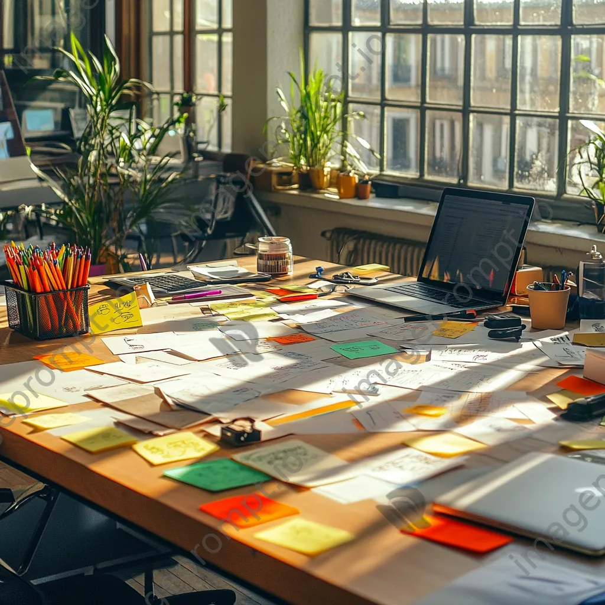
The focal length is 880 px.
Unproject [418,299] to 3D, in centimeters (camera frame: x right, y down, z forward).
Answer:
(33, -1, 249)

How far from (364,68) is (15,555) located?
360 cm

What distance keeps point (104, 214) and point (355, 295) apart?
212 centimetres

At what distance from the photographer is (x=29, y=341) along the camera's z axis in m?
2.07

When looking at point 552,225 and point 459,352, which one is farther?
point 552,225

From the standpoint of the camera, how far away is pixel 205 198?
5.16 m

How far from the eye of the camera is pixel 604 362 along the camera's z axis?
1.70 metres

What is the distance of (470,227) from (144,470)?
1510mm

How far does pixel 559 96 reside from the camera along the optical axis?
3920 mm

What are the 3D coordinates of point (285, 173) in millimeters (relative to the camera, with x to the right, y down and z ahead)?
(-98, -722, 4934)

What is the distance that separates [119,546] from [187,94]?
3973 mm

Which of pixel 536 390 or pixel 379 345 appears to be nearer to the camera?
pixel 536 390

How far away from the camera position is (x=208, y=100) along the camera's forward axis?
228 inches

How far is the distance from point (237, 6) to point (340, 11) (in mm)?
619

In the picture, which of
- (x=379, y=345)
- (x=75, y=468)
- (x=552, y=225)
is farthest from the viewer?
(x=552, y=225)

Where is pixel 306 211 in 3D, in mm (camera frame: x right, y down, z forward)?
(25, -506, 4887)

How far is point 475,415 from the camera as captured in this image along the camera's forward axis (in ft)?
4.99

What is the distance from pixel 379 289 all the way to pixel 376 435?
1213 millimetres

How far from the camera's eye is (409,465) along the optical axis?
1.30m

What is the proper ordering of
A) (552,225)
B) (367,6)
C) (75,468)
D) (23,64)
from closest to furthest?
(75,468)
(552,225)
(367,6)
(23,64)

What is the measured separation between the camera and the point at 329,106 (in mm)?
4715

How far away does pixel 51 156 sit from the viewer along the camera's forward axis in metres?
5.51

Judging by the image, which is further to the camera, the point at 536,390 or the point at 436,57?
the point at 436,57
